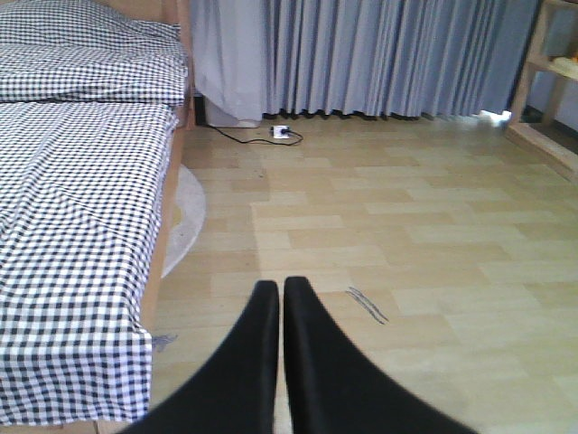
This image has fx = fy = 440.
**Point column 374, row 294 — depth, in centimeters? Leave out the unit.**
152.0

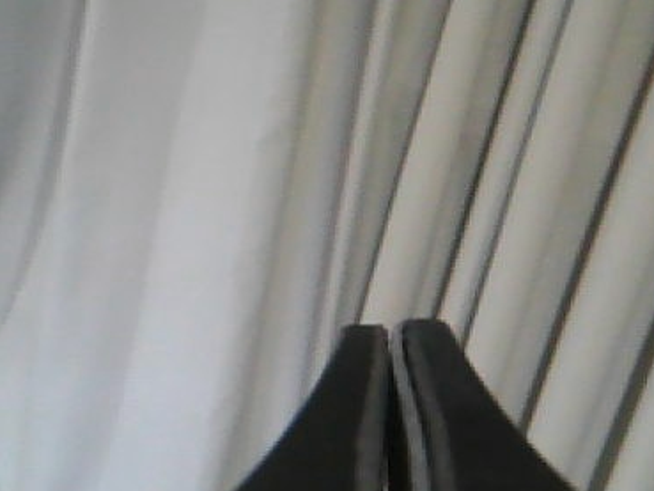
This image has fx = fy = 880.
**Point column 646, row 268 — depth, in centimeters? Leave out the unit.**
98.4

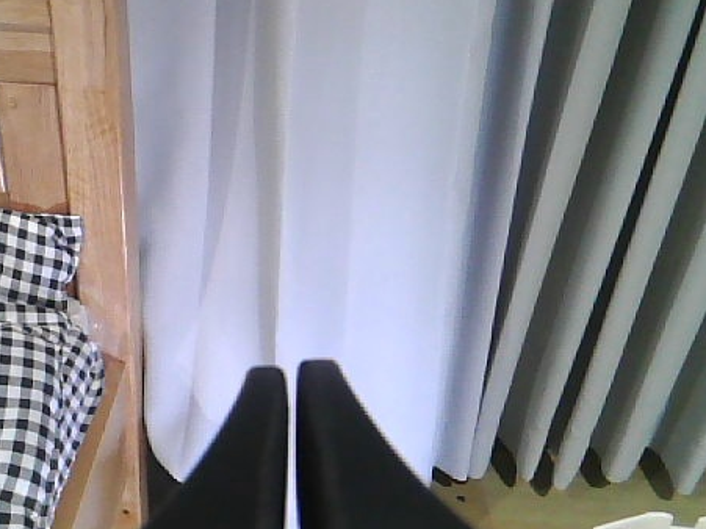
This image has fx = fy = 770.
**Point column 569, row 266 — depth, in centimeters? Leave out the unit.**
116.5

